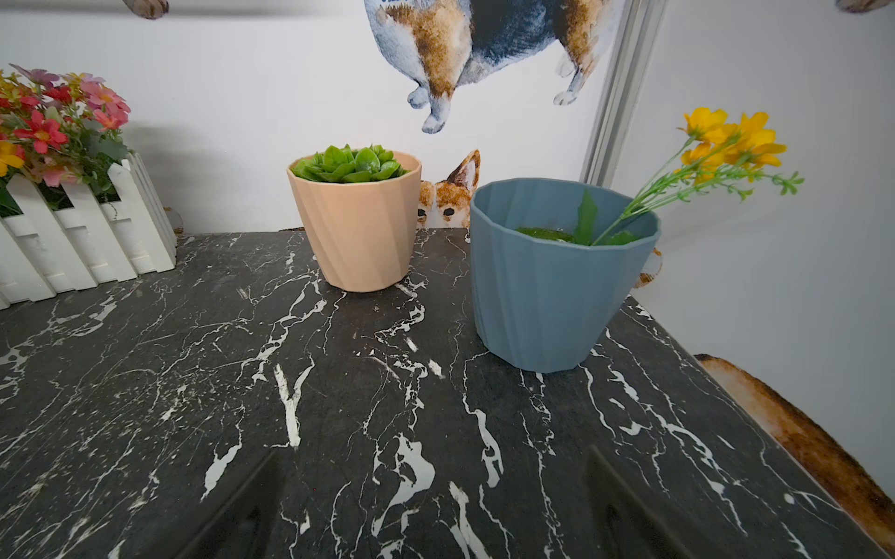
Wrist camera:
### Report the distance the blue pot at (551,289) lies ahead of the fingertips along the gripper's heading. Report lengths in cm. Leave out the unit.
13

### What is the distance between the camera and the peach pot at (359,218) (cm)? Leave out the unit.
30

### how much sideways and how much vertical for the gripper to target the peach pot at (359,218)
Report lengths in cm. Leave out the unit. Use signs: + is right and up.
(-8, 1)

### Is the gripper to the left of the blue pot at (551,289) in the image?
yes

